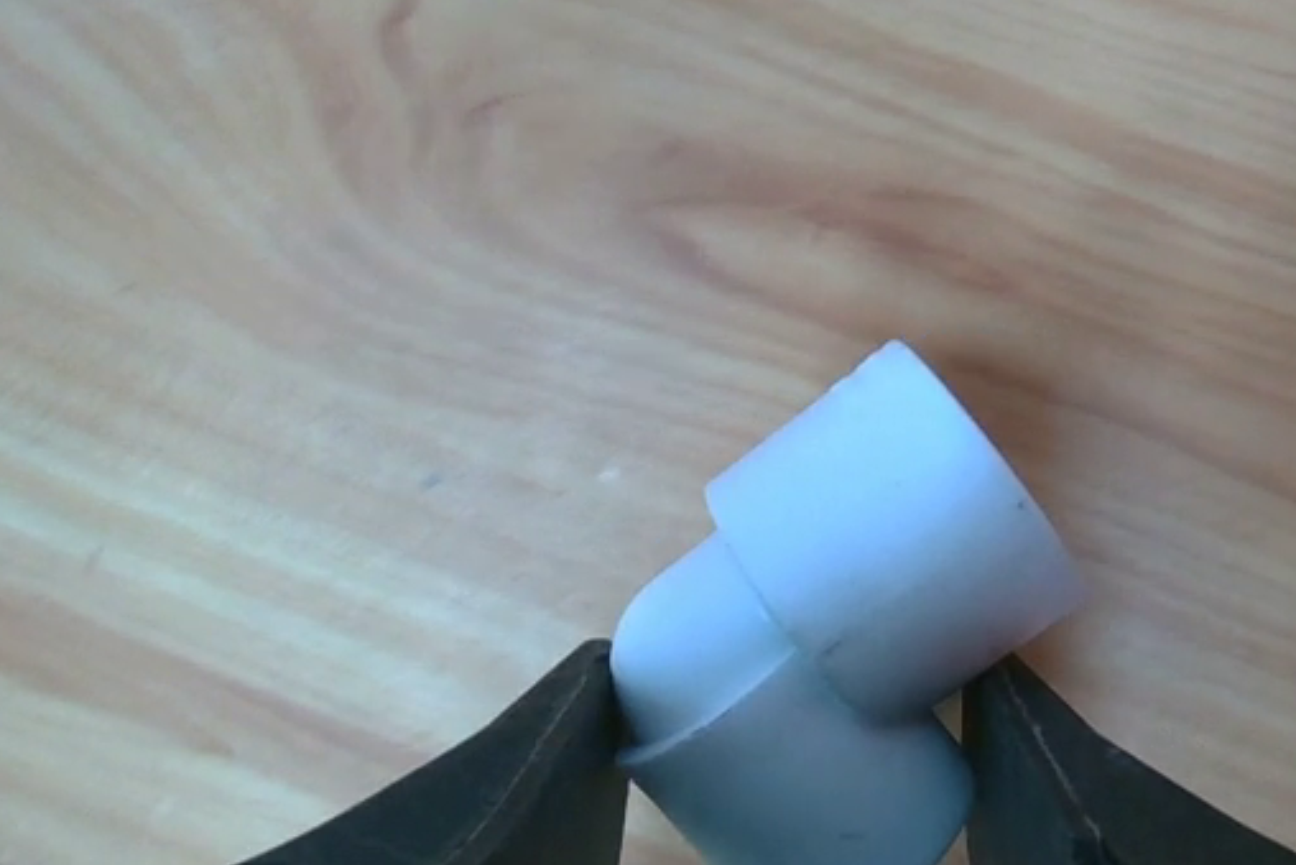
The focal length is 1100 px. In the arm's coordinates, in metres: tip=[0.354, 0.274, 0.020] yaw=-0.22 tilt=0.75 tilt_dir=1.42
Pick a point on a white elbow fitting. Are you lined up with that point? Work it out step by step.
White elbow fitting: pixel (873, 575)
Going straight down, the gripper lands at: (748, 669)
Error right in the image ~ 0.017 m
Error up in the image ~ 0.018 m
Image right, in the arm's axes = (cos(yaw), sin(yaw)) = (cos(-0.22), sin(-0.22)) = (0.976, -0.218)
Image up, in the arm's axes = (-sin(yaw), cos(yaw)) = (0.218, 0.976)
Move = error right * image right + error up * image up = 0.017 * (0.976, -0.218) + 0.018 * (0.218, 0.976) = (0.021, 0.014) m
New position = tip + move = (0.354, 0.274) + (0.021, 0.014) = (0.375, 0.288) m
Length of the move = sqrt(0.021**2 + 0.014**2) = 0.025 m
Lined up (within 0.02 m)? 0.025 >= 0.02, so no
